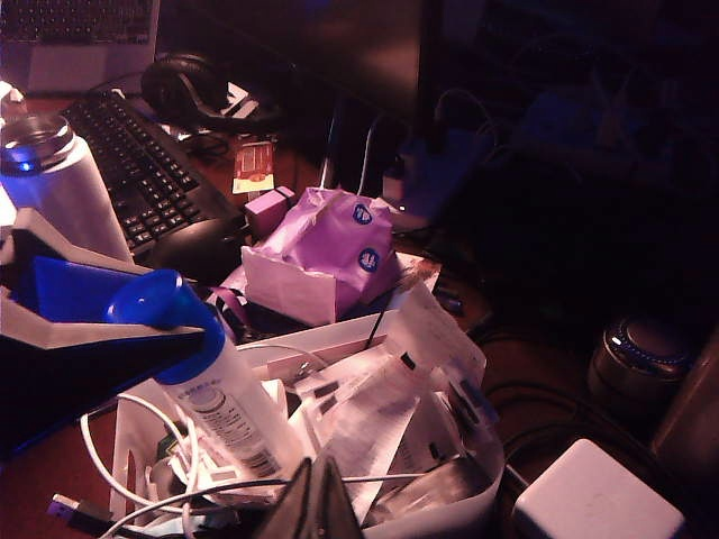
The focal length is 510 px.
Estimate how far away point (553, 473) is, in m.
0.35
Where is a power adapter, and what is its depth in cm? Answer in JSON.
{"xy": [585, 496], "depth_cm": 33.6}
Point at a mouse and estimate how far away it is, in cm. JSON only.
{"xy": [203, 249], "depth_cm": 52.0}
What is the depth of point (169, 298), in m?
0.22
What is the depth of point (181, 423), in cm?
34.5
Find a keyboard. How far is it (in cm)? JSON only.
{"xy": [161, 195], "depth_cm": 60.4}
